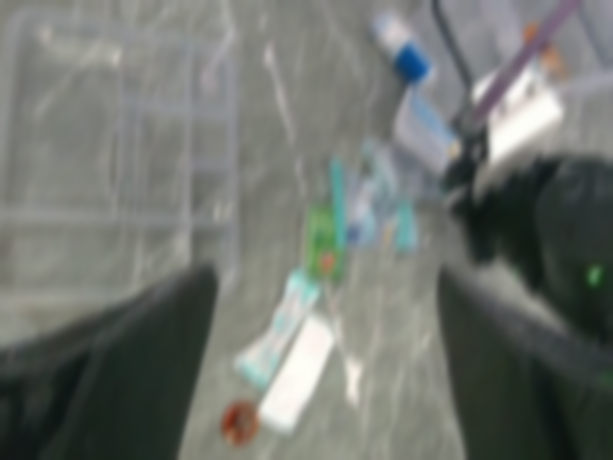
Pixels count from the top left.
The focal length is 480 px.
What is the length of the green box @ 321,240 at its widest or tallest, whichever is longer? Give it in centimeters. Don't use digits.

Six centimetres.

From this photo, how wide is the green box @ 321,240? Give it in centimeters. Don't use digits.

Three centimetres.

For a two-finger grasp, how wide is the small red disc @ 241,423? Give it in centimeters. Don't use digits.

Three centimetres.

